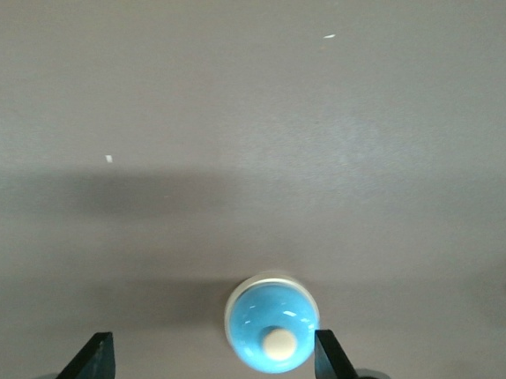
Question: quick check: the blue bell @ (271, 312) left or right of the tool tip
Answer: Right.

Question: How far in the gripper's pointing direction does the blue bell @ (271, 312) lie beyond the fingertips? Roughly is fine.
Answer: About 2 inches.

